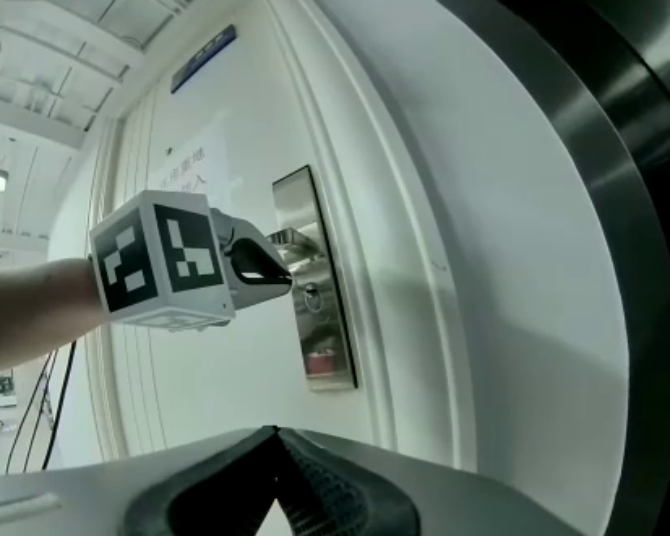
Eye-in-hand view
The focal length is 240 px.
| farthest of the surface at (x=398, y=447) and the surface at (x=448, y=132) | The surface at (x=448, y=132). |
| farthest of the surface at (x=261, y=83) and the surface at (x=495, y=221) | The surface at (x=261, y=83). |
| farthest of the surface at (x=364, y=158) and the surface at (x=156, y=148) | The surface at (x=156, y=148). |
